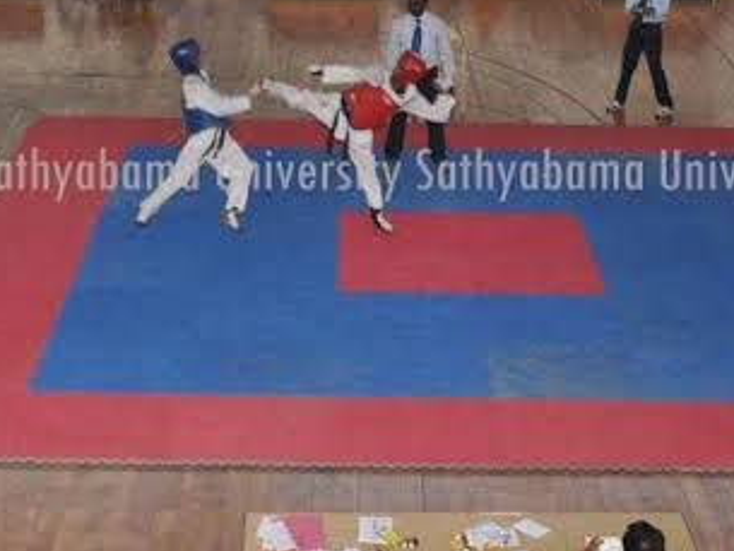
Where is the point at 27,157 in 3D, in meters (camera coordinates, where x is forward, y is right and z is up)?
(12.99, -2.84, 0.98)

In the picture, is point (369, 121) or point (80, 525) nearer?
point (80, 525)

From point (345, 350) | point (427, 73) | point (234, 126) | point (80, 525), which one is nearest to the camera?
point (80, 525)

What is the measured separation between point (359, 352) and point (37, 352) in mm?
1990

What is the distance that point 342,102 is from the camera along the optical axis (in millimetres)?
10877

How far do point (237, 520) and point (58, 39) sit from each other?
404 inches

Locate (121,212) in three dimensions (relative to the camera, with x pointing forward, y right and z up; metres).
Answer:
(11.81, -1.86, 0.47)

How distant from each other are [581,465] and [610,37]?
33.2ft

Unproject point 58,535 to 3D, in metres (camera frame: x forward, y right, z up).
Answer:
(7.69, -1.54, -1.30)

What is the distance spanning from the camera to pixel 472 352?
9657 millimetres

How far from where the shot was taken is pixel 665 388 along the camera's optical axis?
9294mm

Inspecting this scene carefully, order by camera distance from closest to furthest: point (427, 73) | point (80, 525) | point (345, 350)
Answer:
point (80, 525) → point (345, 350) → point (427, 73)

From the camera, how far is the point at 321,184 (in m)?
12.5

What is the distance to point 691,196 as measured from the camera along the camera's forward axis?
1250cm

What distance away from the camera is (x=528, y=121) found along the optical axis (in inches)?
566

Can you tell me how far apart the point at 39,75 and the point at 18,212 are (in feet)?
13.5

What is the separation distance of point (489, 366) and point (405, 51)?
3.46m

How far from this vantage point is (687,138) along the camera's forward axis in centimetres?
1393

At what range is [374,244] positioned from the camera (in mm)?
11335

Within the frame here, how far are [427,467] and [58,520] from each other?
1.97 metres

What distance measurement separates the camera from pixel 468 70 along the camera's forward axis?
16012mm

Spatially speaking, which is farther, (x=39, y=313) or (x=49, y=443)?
(x=39, y=313)

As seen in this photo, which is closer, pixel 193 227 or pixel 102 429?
pixel 102 429
